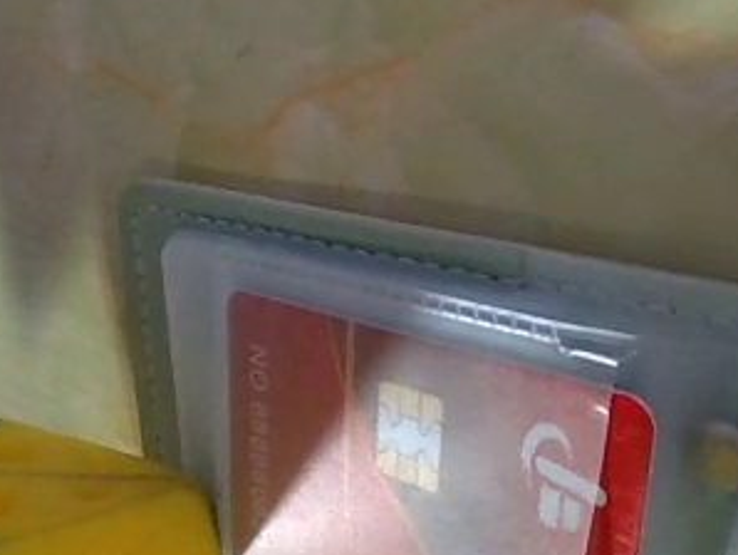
Operator: Estimate the real-world distance between pixel column 669, row 30 and the red credit card located at column 419, row 486. Give it in mm.
Robot: Roughly 53 millimetres.
Operator: Tell me how far into the scene pixel column 238, row 400 sits, measured from the camera. Give it in mm.
Robot: Roughly 118 millimetres.
Operator: distance from camera to the red credit card located at column 419, row 486, in mm?
Robot: Roughly 104 millimetres.
Operator: Tell me how far into the scene pixel column 35, row 526 sits, measured from the camera. Give it in mm.
Robot: Roughly 106 millimetres.
